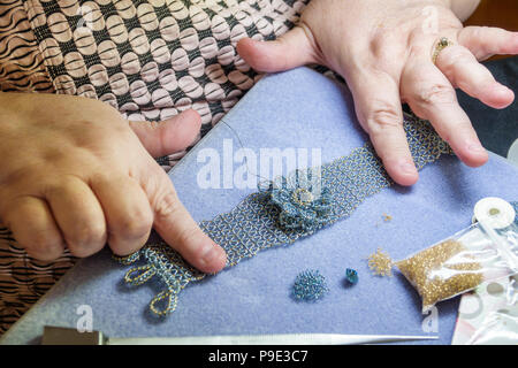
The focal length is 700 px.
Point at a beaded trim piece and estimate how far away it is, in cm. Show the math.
Location: (280, 214)
Edge pixels: (130, 283), (439, 138)
Span in pixels = √((439 - 130)² + (283 - 138)²) = 341 px
True span ≈ 15.8 cm
Depth = focal length × true span / span in pixels = 700 × 15.8 / 341 = 32.4 cm
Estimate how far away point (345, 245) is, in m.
0.322
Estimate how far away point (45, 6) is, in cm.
32.2
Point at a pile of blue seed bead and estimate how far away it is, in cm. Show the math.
Location: (310, 285)
Edge pixels: (292, 293), (325, 278)
Span in pixels = √((325 - 292)² + (293 - 278)²) = 36 px
True span ≈ 1.5 cm
Depth = focal length × true span / span in pixels = 700 × 1.5 / 36 = 29.2 cm
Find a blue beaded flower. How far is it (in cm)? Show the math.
Location: (301, 200)
Edge pixels: (273, 181), (329, 221)
Span in pixels = √((329 - 273)² + (221 - 181)²) = 69 px
True span ≈ 3.2 cm
Depth = focal length × true span / span in pixels = 700 × 3.2 / 69 = 32.5 cm
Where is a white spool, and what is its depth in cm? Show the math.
Location: (494, 212)
Edge pixels: (474, 207), (515, 216)
Span in pixels = √((515 - 474)² + (216 - 207)²) = 42 px
True span ≈ 1.9 cm
Depth = focal length × true span / span in pixels = 700 × 1.9 / 42 = 31.7 cm
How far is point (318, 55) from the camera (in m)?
0.393
